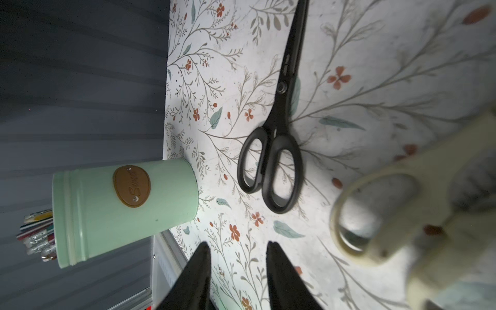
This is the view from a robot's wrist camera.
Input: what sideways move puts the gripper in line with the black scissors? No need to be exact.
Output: 1 inch to the right
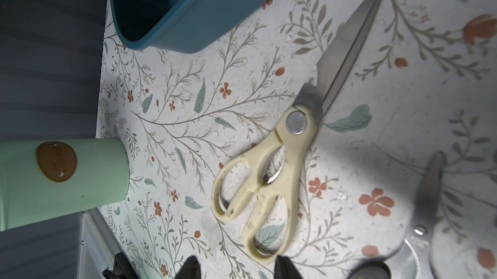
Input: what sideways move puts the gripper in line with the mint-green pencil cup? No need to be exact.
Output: 10 inches to the left
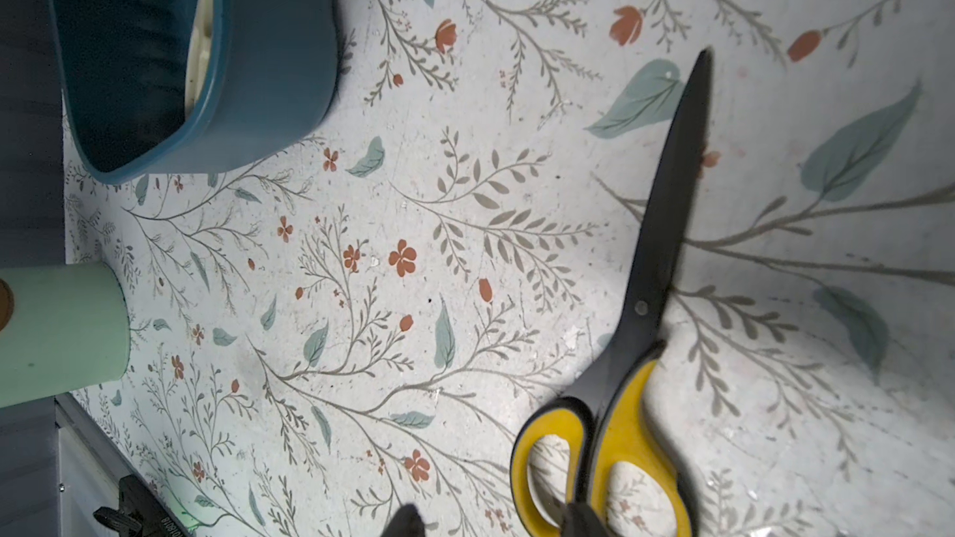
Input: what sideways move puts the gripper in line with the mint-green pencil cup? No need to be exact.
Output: 14 inches to the left
